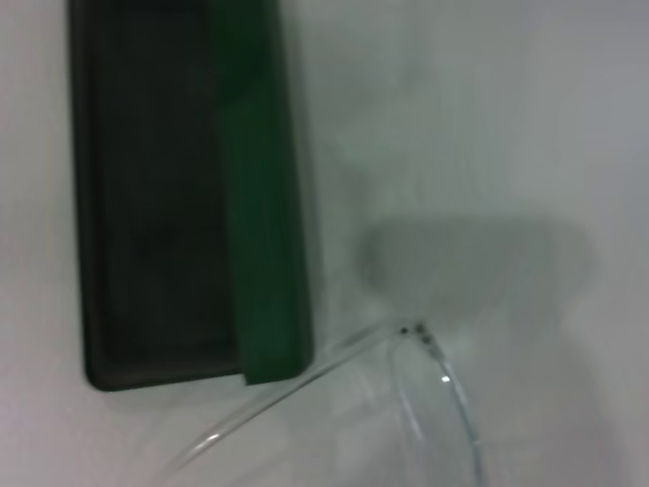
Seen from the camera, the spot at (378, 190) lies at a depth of 26.3 cm.
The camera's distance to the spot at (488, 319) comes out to 26.9 cm.
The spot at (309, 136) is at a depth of 25.8 cm.
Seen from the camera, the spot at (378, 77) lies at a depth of 27.0 cm.
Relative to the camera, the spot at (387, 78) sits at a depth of 27.1 cm.
